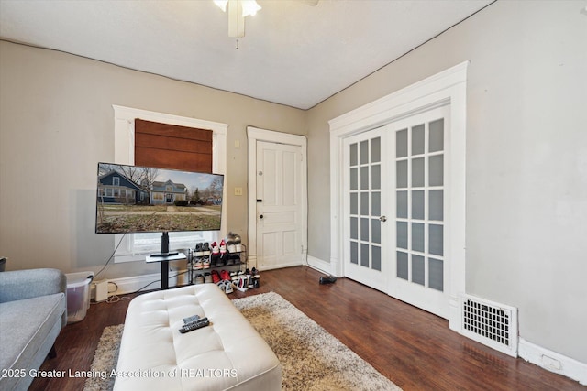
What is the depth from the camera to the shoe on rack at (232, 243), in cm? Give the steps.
Opposite edges: (234, 233), (229, 252)
Physical size across the line of sight ≈ 27.8 cm
Size in pixels = √((234 - 229)² + (252 - 233)²) = 20 px
Focal length ≈ 240 px
Depth = focal length · physical size / size in pixels = 240 · 27.8 / 20 = 333.6 cm
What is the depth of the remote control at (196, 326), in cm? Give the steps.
Opposite edges: (178, 331), (209, 320)
Physical size across the line of sight ≈ 18.8 cm
Size in pixels = √((209 - 178)² + (331 - 320)²) = 33 px
Depth = focal length · physical size / size in pixels = 240 · 18.8 / 33 = 136.7 cm
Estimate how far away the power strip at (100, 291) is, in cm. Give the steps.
Opposite edges: (101, 280), (101, 301)
Physical size across the line of sight ≈ 23.7 cm
Size in pixels = 301 - 280 = 21 px
Depth = focal length · physical size / size in pixels = 240 · 23.7 / 21 = 270.9 cm
